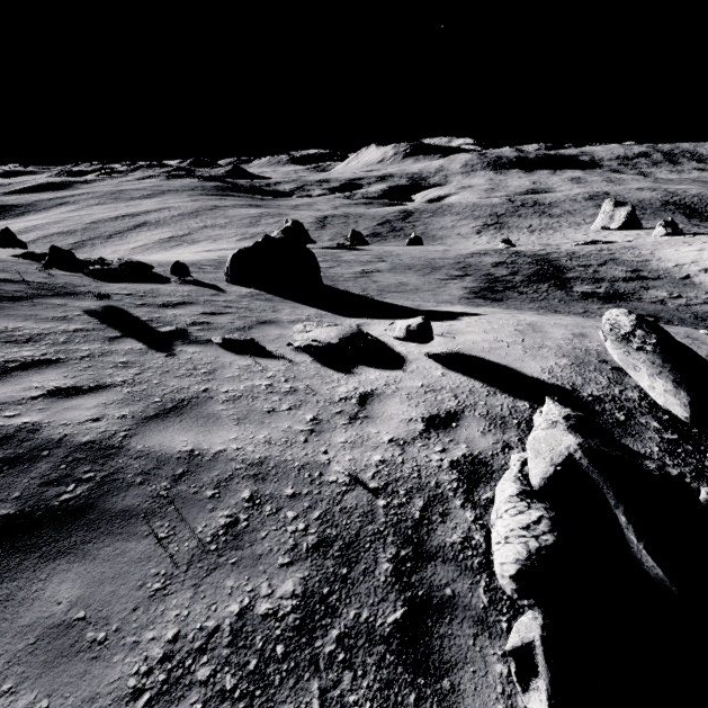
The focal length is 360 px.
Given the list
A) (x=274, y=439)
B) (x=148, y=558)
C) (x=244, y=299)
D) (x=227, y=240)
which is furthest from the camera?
(x=227, y=240)

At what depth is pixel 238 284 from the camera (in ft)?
39.8

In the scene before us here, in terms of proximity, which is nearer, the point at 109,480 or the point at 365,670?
the point at 365,670

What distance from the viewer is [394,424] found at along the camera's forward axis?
4093 millimetres

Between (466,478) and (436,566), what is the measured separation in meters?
0.95

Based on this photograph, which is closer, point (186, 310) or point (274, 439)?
point (274, 439)

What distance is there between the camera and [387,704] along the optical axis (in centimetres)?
185

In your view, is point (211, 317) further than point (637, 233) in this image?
No

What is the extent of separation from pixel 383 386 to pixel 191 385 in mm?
2522

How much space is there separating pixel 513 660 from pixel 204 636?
169cm

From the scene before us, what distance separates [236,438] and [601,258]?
99.1 ft

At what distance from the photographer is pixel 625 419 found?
4.38 metres

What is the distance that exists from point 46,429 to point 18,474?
0.54 metres

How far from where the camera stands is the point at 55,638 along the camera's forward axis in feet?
6.46

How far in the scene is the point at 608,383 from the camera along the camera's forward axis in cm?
546

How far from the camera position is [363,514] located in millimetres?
2894

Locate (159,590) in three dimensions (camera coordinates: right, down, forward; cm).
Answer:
(-122, 148, 225)

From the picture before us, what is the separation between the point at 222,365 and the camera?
5.30 m

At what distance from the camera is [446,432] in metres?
3.97

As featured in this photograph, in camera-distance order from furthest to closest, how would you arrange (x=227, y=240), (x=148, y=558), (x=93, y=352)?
(x=227, y=240) > (x=93, y=352) > (x=148, y=558)

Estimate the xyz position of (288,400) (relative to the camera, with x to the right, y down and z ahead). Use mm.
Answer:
(-822, 580, 4530)

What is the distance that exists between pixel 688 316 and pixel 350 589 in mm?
19239

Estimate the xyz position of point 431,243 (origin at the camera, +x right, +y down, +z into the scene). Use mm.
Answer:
(12871, -18297, 59784)
